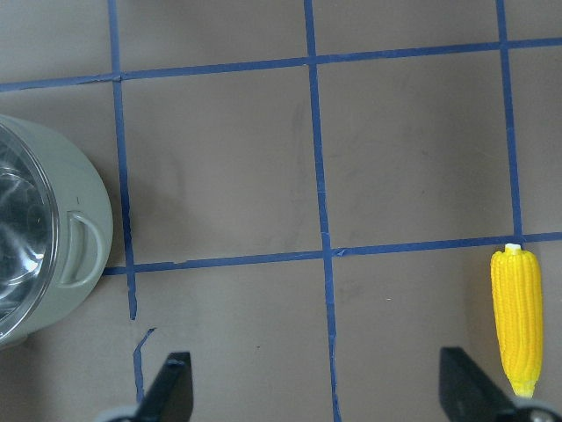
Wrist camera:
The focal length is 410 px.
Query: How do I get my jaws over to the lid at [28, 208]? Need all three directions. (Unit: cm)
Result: 29.2 centimeters to the left, then 3.2 centimeters up, then 28.5 centimeters forward
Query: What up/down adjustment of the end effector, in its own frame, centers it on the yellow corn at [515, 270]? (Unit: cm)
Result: 3.9 centimeters down
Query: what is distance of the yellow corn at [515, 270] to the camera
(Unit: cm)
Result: ~46.2 centimeters
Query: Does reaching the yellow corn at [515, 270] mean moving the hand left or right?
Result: right
